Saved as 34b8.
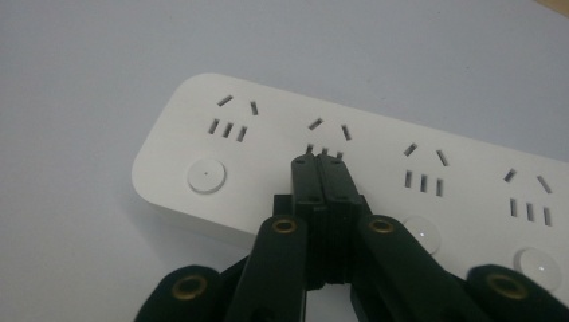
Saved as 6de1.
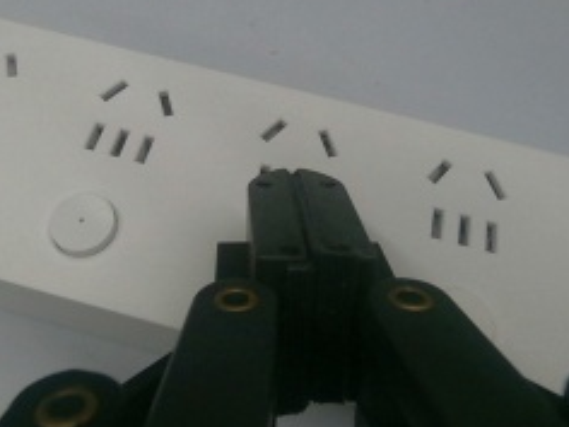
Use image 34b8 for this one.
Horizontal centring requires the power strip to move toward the left.
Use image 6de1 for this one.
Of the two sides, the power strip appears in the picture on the left.
